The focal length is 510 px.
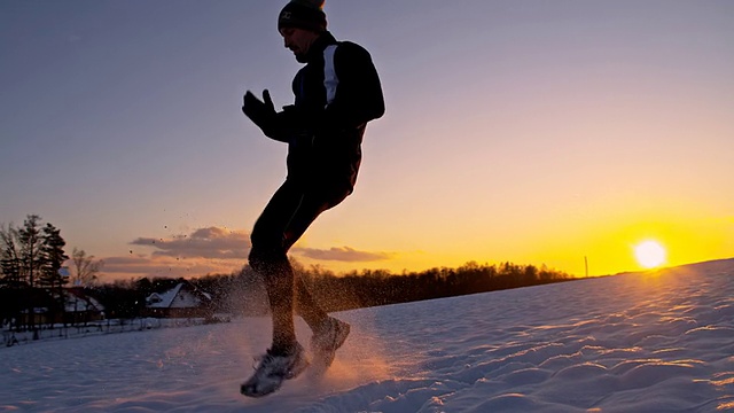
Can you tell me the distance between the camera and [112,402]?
3.35 metres

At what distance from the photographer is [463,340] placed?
4.73 m

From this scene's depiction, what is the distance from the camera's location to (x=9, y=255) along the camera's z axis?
41500 millimetres

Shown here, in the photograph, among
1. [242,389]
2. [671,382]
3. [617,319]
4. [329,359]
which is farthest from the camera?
[617,319]

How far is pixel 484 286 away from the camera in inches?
2410

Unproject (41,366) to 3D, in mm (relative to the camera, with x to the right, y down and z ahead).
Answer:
(-4600, 2263, 7246)

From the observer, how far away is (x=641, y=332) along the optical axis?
342 cm

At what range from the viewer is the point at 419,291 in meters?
50.6

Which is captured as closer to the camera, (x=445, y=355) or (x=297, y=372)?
(x=297, y=372)

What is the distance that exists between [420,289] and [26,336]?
110 feet

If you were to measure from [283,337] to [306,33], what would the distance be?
1845 mm

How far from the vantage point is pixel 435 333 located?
588 cm

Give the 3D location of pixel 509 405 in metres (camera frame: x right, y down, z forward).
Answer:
(0.59, 0.83, 2.13)

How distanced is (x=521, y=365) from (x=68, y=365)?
6.54m

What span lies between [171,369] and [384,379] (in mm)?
2921

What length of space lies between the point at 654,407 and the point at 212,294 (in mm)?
11453

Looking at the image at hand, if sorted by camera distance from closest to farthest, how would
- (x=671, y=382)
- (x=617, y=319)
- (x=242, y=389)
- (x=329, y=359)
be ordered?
(x=671, y=382) < (x=242, y=389) < (x=329, y=359) < (x=617, y=319)

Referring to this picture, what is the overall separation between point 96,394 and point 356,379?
2133 mm

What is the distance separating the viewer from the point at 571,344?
3307mm

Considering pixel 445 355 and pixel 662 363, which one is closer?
pixel 662 363

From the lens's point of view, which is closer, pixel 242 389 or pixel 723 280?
pixel 242 389

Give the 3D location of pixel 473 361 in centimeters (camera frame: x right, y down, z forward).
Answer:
(68, 100, 331)

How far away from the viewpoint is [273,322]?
2992 mm
